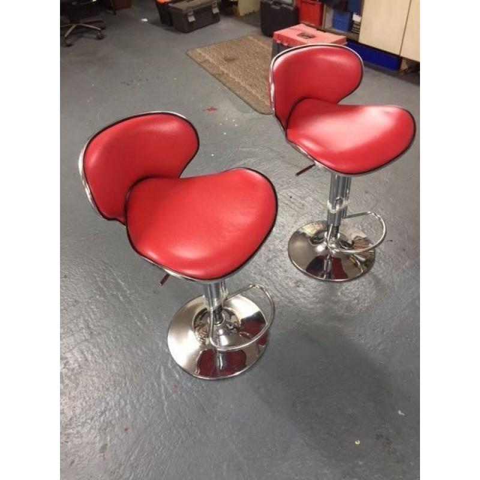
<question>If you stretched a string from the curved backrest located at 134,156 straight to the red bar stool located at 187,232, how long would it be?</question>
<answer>0.29 m</answer>
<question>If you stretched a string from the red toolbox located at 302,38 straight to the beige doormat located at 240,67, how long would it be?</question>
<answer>0.59 m</answer>
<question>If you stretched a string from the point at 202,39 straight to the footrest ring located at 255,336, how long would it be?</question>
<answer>3.33 m</answer>
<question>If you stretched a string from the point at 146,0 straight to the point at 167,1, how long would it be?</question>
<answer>1.14 m</answer>
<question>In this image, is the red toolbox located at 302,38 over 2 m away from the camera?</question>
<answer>Yes</answer>
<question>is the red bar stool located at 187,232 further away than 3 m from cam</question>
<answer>No</answer>
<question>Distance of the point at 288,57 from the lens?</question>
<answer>2.06 m</answer>
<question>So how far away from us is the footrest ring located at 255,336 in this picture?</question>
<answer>1.99 m</answer>
